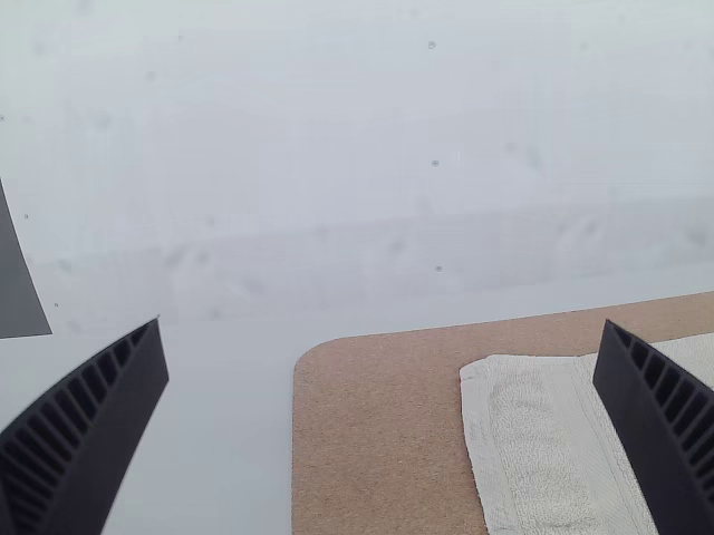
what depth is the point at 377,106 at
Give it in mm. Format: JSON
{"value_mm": 701}
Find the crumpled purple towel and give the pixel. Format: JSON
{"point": null}
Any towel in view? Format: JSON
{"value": true}
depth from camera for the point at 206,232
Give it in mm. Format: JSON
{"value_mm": 766}
